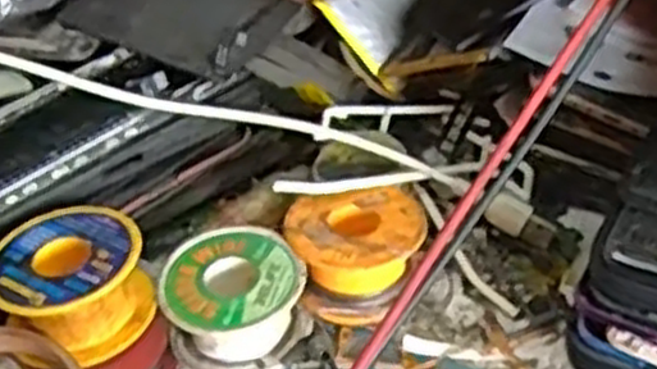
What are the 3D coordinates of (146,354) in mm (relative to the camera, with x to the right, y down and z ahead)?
(-63, 59, 337)

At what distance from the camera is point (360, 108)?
41.9 cm

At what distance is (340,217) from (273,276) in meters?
0.039

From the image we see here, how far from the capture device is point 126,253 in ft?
1.100

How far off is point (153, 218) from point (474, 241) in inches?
5.19

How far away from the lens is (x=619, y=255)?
0.302 m

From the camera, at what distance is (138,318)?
348mm

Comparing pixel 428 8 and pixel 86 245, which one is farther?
pixel 428 8

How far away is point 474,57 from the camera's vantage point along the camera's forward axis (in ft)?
1.337

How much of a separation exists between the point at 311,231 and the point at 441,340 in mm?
63

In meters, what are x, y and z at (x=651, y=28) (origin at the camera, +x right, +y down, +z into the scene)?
(0.136, -0.066, 0.410)

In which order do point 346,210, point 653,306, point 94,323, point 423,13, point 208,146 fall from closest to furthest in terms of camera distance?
point 653,306, point 94,323, point 346,210, point 208,146, point 423,13

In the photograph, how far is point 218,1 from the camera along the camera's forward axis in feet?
1.394

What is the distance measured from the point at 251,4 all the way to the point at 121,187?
0.100 metres

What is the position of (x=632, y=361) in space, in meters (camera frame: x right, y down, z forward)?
(0.099, 0.058, 0.318)

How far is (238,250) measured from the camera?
0.369 m

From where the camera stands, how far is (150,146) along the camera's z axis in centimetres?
38.8

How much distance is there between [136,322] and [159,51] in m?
0.116

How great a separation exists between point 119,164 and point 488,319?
0.512 feet

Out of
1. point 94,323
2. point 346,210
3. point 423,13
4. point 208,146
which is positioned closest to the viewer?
point 94,323

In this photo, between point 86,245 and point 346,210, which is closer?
point 86,245

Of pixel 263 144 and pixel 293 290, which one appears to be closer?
pixel 293 290

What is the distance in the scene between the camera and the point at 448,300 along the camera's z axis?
38.1 cm
